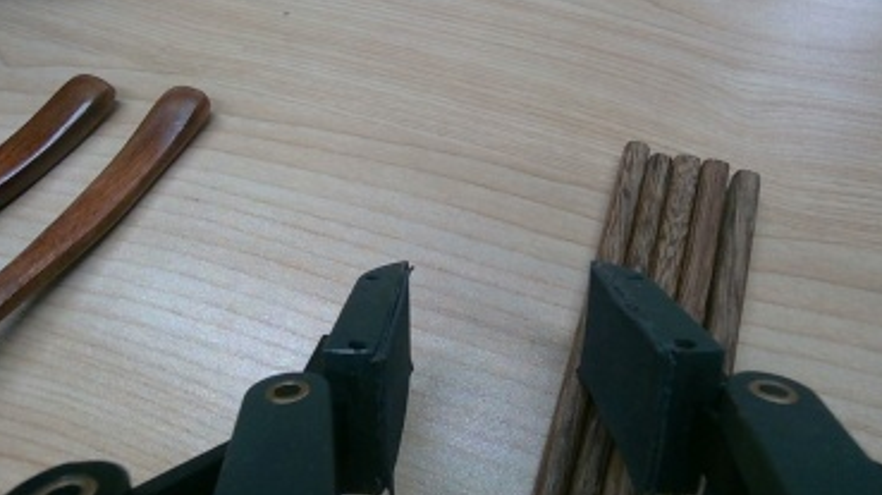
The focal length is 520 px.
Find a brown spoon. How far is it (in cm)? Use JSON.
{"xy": [75, 111], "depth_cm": 15.4}
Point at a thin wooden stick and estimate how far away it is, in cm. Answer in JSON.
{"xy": [574, 402], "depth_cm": 11.0}
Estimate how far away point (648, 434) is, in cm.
7.1
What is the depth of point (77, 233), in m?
0.132
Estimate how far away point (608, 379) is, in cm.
8.3
